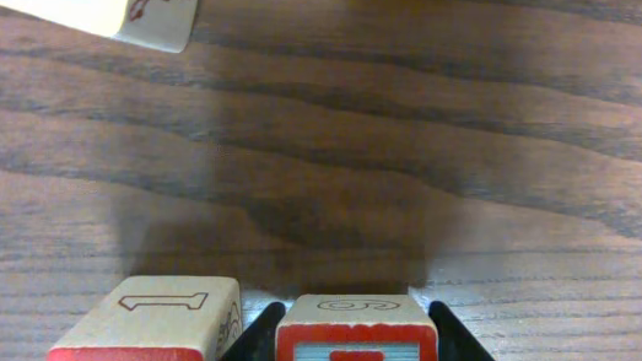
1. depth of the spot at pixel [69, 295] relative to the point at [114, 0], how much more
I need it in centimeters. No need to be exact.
Taking the point at [114, 0] as the reference, the spot at pixel [69, 295] is farther away by 4 centimeters.
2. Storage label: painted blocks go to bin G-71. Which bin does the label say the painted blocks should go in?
Bin G-71
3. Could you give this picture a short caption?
Painted blocks on dark wood
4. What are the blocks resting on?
The blocks are resting on a dark brown wooden surface with visible grain.
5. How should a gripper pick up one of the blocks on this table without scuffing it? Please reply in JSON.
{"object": "block", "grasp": "opposite sides", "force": "gentle but firm", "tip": "lift straight up before moving sideways"}
